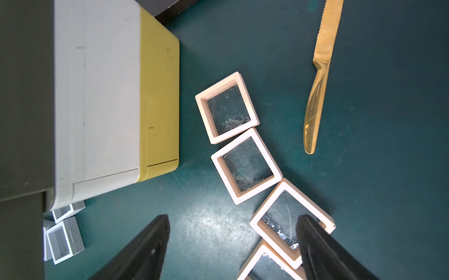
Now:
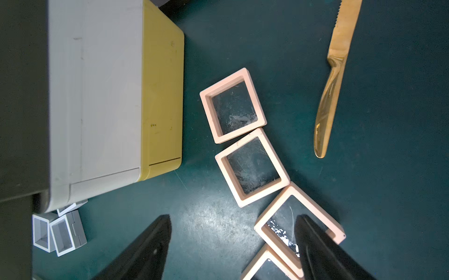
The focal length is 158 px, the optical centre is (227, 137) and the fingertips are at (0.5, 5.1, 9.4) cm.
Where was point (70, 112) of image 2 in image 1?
[73, 115]
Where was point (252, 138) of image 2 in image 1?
[246, 138]
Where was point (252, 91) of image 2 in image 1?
[245, 93]
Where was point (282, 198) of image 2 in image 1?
[275, 193]
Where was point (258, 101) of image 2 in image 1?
[250, 102]
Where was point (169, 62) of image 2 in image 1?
[165, 68]
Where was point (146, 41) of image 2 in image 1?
[143, 48]
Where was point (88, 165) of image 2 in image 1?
[90, 165]
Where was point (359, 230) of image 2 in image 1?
[348, 220]
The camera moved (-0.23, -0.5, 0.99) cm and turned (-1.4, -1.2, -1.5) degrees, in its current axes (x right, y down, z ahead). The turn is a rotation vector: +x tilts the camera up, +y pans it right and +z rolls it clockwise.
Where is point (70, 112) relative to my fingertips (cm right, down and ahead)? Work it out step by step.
Same point in image 1: (73, 115)
Lens distortion: small
With the camera's turn undone = (73, 115) rotated by (1.4, 1.2, 1.5) degrees = (79, 108)
Disparity in x = 79 − 70 = 9 px, too small to triangulate
Depth ≈ 11.3 cm
Right of the camera = (x − centre x) × depth ÷ focal length = (70 − 227) × 11.3 ÷ 158 = -11.2 cm
Down from the camera = (y − centre y) × depth ÷ focal length = (112 − 137) × 11.3 ÷ 158 = -1.8 cm
From the fingertips = (right, down, depth) − fingertips = (-11.2, -1.8, 11.3) − (0.5, 5.1, 9.4) = (-11.7, -6.9, 1.9) cm
Between the fingers? no
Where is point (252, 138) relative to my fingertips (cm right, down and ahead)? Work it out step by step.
Same point in image 1: (246, 138)
Lens distortion: small
With the camera's turn undone = (246, 138) rotated by (1.4, 1.2, 1.5) degrees = (249, 135)
Disparity in x = 249 − 252 = -3 px, too small to triangulate
Depth ≈ 19.9 cm
Right of the camera = (x − centre x) × depth ÷ focal length = (252 − 227) × 19.9 ÷ 158 = 3.1 cm
Down from the camera = (y − centre y) × depth ÷ focal length = (138 − 137) × 19.9 ÷ 158 = 0.1 cm
From the fingertips = (right, down, depth) − fingertips = (3.1, 0.1, 19.9) − (0.5, 5.1, 9.4) = (2.6, -5.0, 10.5) cm
Between the fingers? no
